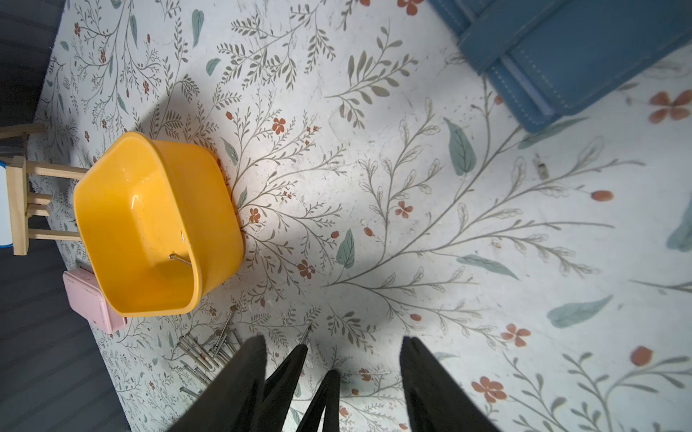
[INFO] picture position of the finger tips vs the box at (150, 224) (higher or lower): lower
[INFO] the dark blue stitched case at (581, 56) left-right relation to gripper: right
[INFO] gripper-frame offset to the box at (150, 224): left 275 mm; down 87 mm; forward 246 mm
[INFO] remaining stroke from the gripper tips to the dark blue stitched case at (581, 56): 66 mm
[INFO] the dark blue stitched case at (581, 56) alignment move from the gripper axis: right 110 mm; up 97 mm
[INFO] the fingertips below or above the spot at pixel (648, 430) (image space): above
